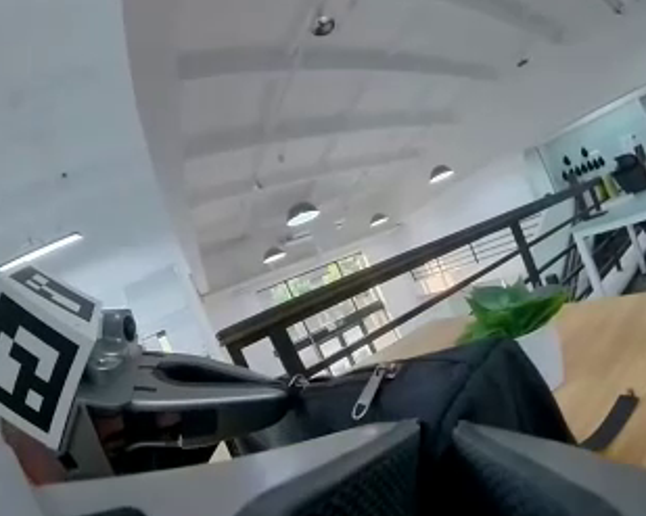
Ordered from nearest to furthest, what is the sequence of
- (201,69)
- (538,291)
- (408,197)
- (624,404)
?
(624,404), (538,291), (201,69), (408,197)

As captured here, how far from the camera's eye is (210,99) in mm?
3828

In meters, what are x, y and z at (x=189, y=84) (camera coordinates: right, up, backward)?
(-1.587, 1.893, -3.440)

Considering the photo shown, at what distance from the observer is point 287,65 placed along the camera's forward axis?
3.62 metres

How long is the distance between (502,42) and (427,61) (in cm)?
137.4

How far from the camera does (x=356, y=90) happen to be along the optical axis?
465.5 centimetres

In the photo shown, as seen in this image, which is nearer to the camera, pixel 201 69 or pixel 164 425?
pixel 164 425

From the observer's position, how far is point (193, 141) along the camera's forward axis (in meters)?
4.49

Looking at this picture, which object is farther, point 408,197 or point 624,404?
point 408,197

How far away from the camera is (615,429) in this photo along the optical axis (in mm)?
188

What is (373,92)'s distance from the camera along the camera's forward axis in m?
4.82

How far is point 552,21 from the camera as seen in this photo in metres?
3.35

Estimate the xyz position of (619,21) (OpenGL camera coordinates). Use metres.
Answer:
(4.183, 3.924, -2.793)

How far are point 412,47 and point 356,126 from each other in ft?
5.58

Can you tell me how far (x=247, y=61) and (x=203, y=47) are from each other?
0.55m

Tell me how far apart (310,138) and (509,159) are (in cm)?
407.4

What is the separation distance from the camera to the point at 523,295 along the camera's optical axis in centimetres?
33.3

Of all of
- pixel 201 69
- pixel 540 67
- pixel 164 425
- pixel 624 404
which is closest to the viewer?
pixel 164 425

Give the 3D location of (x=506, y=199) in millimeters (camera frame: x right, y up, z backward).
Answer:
(3656, 1263, -5620)

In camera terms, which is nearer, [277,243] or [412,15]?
[412,15]

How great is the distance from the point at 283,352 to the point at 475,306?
0.79 meters

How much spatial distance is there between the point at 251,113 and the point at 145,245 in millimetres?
2636

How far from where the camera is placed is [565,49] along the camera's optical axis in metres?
3.85
